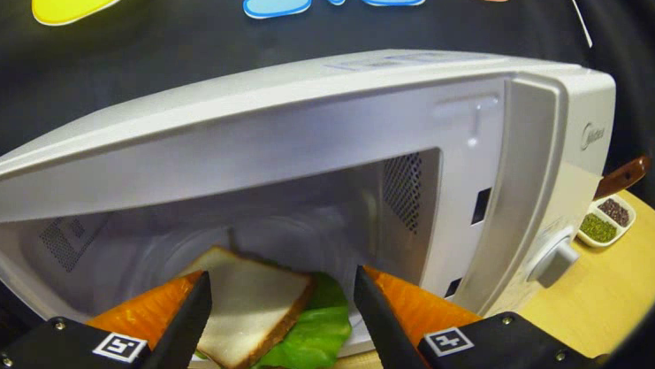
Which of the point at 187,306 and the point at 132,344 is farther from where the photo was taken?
the point at 187,306

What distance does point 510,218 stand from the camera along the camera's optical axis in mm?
120

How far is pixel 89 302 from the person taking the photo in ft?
0.52

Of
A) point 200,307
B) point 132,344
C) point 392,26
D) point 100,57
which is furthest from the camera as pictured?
point 392,26

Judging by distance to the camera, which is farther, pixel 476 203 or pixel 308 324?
pixel 308 324

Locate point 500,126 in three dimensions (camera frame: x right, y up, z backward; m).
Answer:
(0.076, 0.026, -0.104)

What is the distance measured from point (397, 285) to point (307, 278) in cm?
10.5

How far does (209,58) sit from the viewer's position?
364 millimetres

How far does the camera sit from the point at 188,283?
0.418 feet

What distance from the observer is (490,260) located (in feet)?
0.46

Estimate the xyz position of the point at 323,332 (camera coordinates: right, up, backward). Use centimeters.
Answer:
(0.2, -12.4, -18.4)

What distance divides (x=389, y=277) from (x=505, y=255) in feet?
0.22

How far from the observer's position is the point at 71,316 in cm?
13.1

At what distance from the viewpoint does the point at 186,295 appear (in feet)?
0.38

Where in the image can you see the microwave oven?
[331, 125]

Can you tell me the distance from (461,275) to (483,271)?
1.8cm

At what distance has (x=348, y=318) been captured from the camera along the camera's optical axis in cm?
19.6

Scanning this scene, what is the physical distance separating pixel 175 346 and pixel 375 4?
1.771 ft
